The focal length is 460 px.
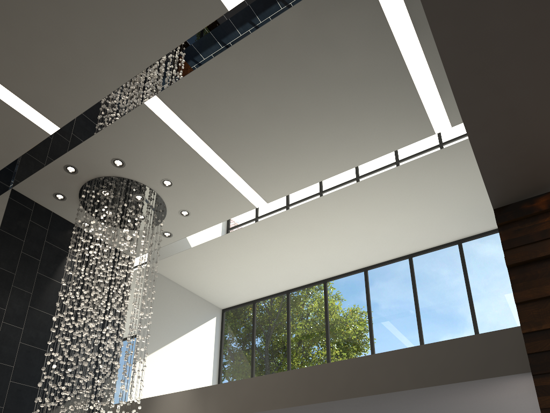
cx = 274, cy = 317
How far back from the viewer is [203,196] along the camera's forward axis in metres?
7.00

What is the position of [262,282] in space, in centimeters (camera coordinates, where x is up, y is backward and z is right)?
(73, -943, -26)

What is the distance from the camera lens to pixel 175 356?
898cm

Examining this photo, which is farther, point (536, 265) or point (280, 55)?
point (280, 55)

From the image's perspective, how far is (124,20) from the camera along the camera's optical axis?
458 cm

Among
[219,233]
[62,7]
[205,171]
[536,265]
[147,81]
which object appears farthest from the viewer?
[219,233]

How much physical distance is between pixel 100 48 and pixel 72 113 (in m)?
1.05

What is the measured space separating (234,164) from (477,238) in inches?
170

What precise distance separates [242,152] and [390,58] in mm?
2149

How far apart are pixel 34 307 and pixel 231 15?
4.71m

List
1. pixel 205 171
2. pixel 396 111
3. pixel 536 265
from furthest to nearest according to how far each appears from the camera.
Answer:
pixel 205 171 > pixel 396 111 > pixel 536 265

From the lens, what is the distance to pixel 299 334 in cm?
919

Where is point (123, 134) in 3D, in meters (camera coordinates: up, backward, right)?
(2.34, -5.90, -1.93)

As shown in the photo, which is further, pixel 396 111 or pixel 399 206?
pixel 399 206

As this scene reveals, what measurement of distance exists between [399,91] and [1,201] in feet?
18.4

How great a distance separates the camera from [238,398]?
6.50 m

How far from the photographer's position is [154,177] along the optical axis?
6625 mm

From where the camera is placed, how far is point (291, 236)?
7.95 meters

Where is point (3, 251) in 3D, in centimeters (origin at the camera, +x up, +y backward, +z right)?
(94, -653, -383)

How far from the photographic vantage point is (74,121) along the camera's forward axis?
225 inches

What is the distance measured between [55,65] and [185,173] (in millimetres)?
2008

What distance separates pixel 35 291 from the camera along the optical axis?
6.81 meters

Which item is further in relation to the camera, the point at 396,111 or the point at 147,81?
the point at 396,111
